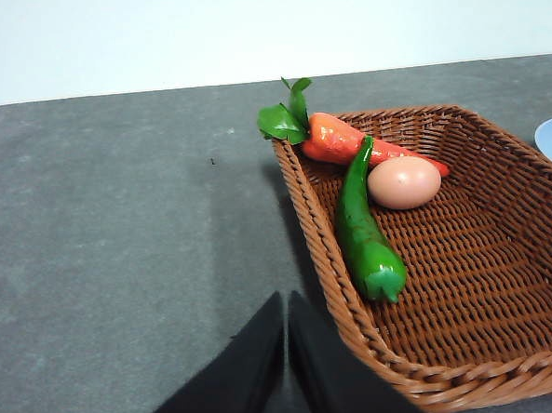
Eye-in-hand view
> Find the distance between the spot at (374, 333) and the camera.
Approx. 18.7 cm.
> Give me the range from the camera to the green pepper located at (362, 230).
Approx. 28.7 cm.
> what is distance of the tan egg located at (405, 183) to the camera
Approx. 33.5 cm.
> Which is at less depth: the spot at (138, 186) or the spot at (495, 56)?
The spot at (138, 186).
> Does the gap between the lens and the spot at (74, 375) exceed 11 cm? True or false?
True.
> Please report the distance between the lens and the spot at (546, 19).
Approx. 78.1 cm.
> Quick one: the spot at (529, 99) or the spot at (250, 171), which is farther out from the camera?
The spot at (529, 99).
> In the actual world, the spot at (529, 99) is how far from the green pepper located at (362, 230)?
Approx. 47.5 cm.
